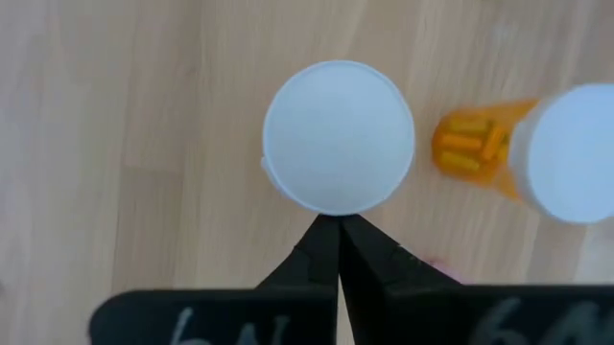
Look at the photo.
[request] Tapping the white cap at 338,135 on its left side as the camera sees it: will that move the white cap at 338,135 away from the bottle at 528,148?
[reply] no
[request] Suppose a hand passes sideways just in front of the lens, blocking the bottle at 528,148 earlier than the white cap at 338,135. From which side, left or right, did it enter?
[reply] right
